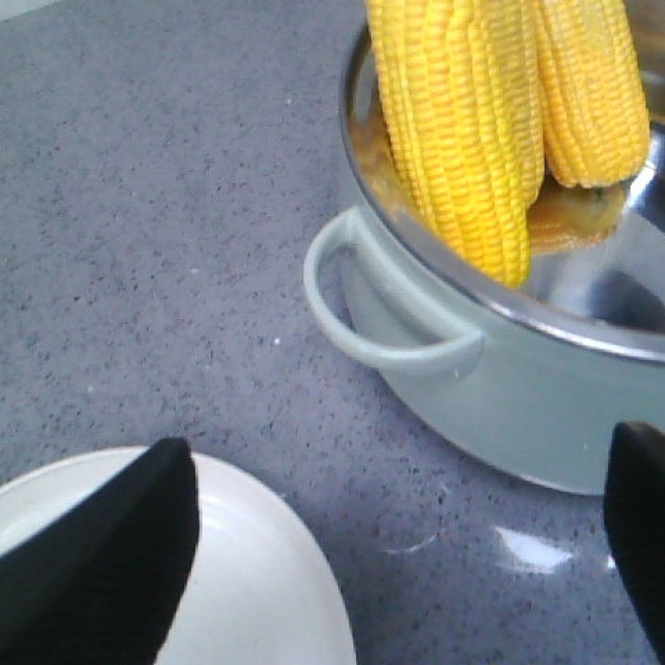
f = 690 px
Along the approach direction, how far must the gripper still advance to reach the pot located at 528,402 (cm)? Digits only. 11.3
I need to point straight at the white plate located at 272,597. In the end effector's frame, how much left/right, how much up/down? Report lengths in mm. left 52 and down 145
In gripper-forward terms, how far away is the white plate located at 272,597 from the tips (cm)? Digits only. 11.8
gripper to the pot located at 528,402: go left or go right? right
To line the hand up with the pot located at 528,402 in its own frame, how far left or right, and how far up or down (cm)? right 4.6 and down 5.2
